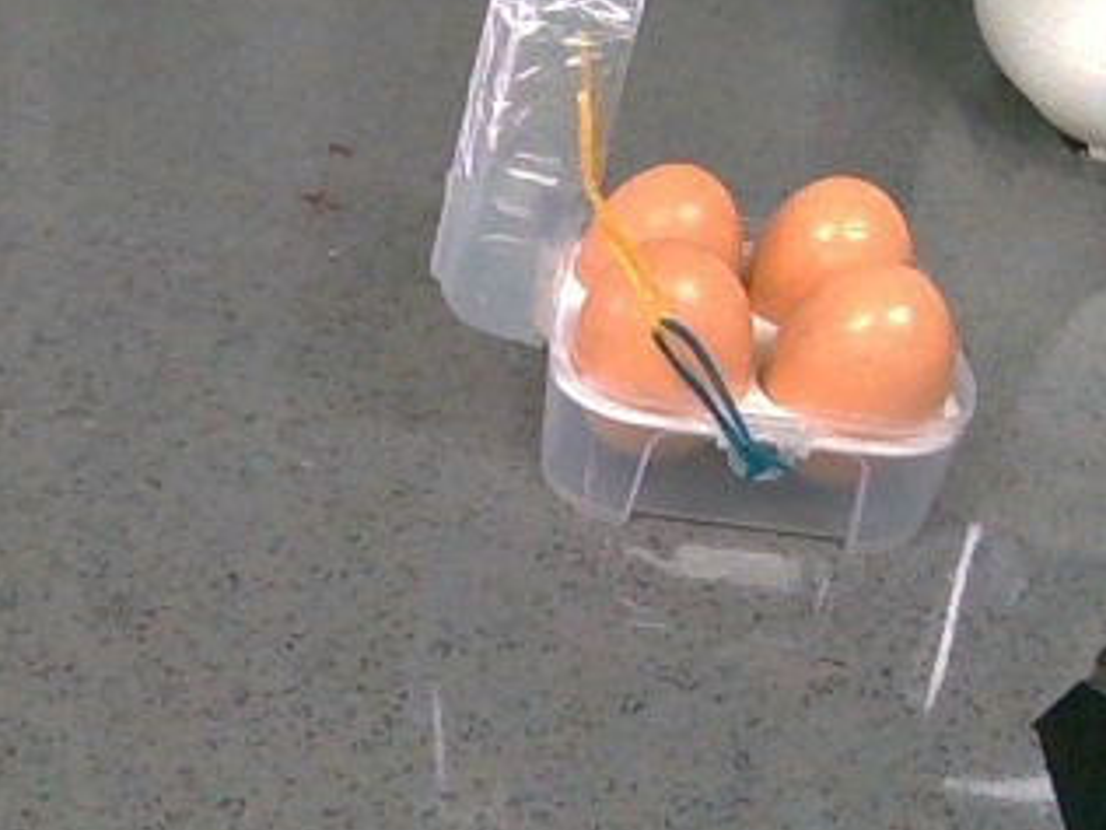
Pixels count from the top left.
the egg near (866, 348) breadth (centimetres) = 4.0
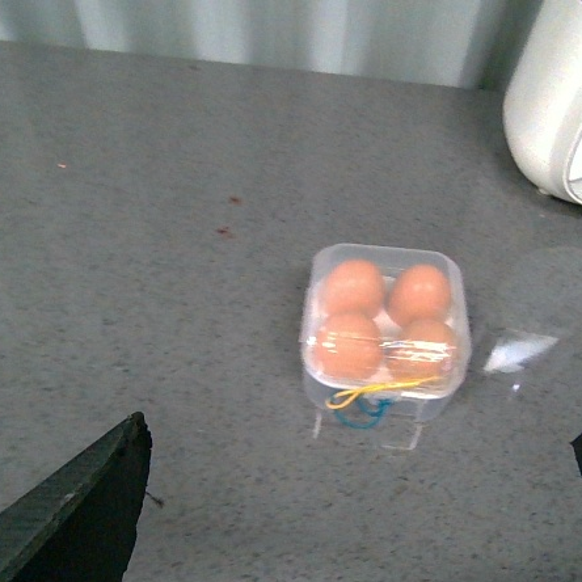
the topmost egg near (353, 287) breadth (centimetres) = 3.8
